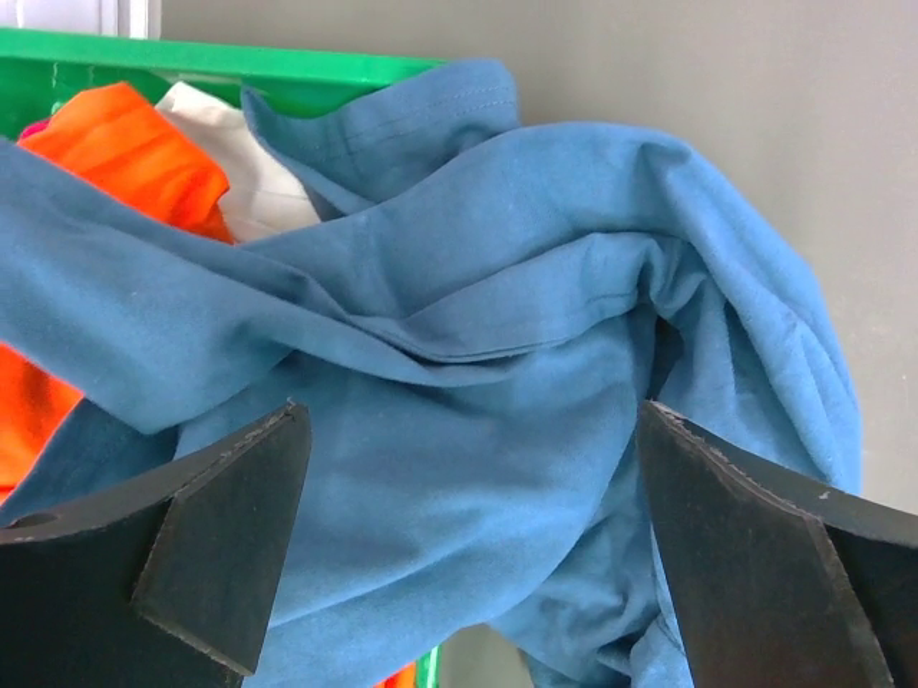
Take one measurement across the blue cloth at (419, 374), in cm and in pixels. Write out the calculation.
Actual size ≈ 26.6 cm
Opposite edges: (58, 374), (848, 374)
Size in pixels = 848 − 58 = 790 px
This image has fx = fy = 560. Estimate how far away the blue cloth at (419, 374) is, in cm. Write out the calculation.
Distance = focal length × actual size / size in pixels = 560 × 26.6 / 790 = 18.9 cm
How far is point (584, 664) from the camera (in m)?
0.24
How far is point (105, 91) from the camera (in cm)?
21.0
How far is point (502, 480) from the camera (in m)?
0.19
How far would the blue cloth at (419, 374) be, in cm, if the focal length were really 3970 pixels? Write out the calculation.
Distance = focal length × actual size / size in pixels = 3970 × 26.6 / 790 = 133.7 cm
